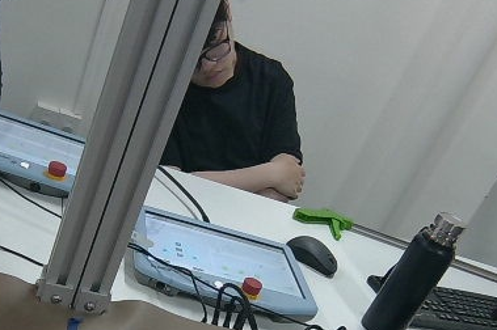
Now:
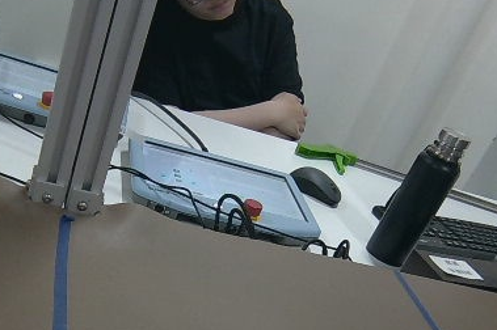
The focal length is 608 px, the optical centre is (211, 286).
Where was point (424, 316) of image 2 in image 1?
out of view
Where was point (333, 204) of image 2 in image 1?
[329, 275]
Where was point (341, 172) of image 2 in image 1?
[337, 237]
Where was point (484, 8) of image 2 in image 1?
[478, 69]
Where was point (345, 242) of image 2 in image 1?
[342, 328]
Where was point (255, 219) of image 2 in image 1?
[254, 298]
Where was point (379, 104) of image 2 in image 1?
[374, 155]
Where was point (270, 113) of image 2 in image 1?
[269, 175]
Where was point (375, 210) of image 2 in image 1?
[370, 279]
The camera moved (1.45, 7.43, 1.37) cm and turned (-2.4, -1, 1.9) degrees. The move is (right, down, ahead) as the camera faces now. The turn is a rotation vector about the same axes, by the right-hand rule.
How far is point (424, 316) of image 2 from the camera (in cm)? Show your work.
Match in image 1: out of view, so can't triangulate
Depth by eye ≈ 67.0 cm
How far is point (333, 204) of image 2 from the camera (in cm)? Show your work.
Match in image 1: (329, 275)
Lens distortion: small
Without the rotation = (329, 275) rotated by (2.4, 1, -1.9) degrees = (339, 245)
Disparity in y = 245 - 204 = 41 px
Pixels from centre = 245 - 286 = -41 px
Depth = (focal length · move down - pixels from centre · move ahead) / disparity = (608 · 7.43 - (-41) · 1.37) / 41 = (4517.44 - (-56.17)) / 41 = 4573.61 / 41 = 111.6 cm
